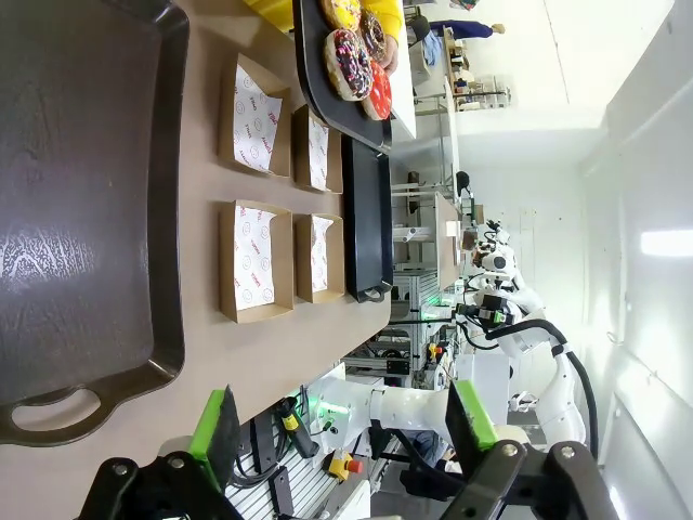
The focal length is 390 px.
> camera to the point at (493, 183) distance pls
The point at (493, 183) sits about 446.0 centimetres away.
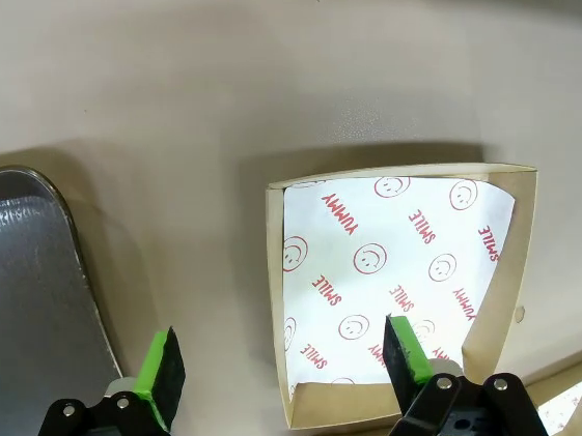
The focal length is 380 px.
> camera to the point at (179, 105) distance pls
The point at (179, 105) sits about 16.0 centimetres away.
